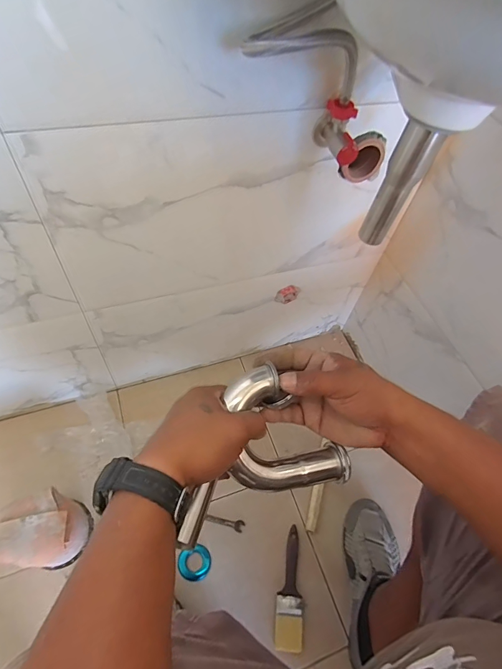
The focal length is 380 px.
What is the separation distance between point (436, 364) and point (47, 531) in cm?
72.3

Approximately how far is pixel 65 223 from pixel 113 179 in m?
0.089

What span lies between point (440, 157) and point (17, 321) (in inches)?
28.54

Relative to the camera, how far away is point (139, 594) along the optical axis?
23.6 centimetres

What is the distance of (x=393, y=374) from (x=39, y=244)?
72.3cm

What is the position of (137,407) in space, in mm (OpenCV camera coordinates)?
(-259, 167, 858)

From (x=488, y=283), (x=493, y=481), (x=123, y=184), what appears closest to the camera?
(x=493, y=481)

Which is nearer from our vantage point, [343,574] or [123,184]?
[123,184]

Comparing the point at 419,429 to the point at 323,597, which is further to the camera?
the point at 323,597

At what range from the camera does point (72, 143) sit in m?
0.407

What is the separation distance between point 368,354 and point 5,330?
29.76 inches

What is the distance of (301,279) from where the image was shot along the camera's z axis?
0.805 meters

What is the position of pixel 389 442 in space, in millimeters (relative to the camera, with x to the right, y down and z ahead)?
(131, 102, 357)

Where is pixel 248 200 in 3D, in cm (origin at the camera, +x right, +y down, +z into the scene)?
(-0.3, -21.4, 59.9)

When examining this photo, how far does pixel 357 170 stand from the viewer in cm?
58.9

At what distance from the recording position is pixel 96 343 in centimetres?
71.1

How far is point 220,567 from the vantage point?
2.336ft

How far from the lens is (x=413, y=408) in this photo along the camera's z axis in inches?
13.57

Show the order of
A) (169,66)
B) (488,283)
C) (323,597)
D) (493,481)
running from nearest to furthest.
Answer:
(493,481)
(169,66)
(488,283)
(323,597)

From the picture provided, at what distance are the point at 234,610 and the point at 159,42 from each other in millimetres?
847

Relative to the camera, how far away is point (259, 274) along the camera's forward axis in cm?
71.6

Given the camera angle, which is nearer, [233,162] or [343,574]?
[233,162]

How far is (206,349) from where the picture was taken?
876 mm
